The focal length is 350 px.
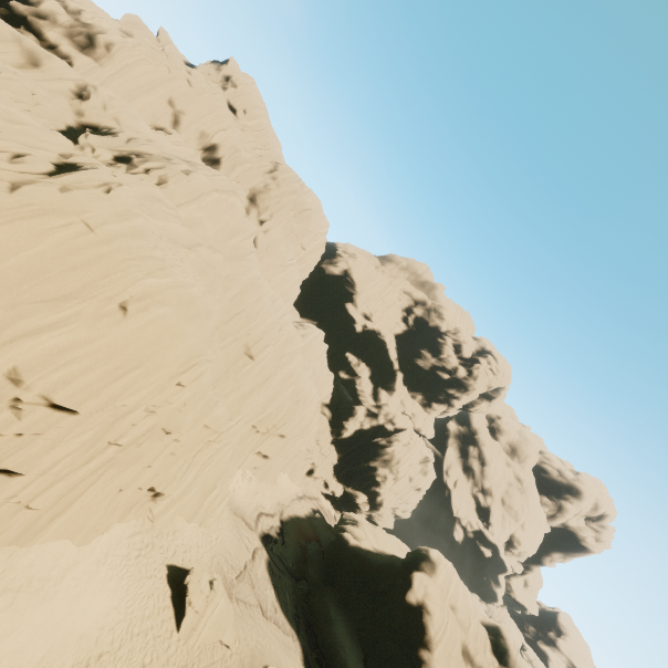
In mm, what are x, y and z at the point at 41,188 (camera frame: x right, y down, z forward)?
(-9417, -4688, 11401)

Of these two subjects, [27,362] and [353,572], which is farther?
[353,572]

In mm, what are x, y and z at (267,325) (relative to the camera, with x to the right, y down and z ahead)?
(-5765, -726, 30579)

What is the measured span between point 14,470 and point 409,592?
2730cm

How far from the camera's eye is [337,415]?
54.5 metres

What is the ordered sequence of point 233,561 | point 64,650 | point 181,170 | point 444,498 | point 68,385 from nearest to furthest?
point 68,385
point 64,650
point 181,170
point 233,561
point 444,498

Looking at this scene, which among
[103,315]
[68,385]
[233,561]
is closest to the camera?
[68,385]

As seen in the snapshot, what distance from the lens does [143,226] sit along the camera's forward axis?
46.3 feet

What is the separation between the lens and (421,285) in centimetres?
7169

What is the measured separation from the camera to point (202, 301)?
52.9 ft

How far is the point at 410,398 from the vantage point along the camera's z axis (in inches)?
2313

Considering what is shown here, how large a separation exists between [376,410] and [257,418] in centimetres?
2776

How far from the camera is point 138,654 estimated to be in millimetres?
15520

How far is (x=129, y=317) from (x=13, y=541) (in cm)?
911

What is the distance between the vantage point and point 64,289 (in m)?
11.4

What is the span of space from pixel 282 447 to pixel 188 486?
50.4ft

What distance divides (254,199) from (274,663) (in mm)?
40477

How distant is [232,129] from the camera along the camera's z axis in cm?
3752

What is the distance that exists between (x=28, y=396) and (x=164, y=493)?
1227 centimetres

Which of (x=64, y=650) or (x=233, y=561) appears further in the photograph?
(x=233, y=561)

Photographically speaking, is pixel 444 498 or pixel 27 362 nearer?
pixel 27 362

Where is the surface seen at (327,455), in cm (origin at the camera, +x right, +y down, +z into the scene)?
(-87, 1766, 5178)

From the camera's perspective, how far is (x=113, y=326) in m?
12.2
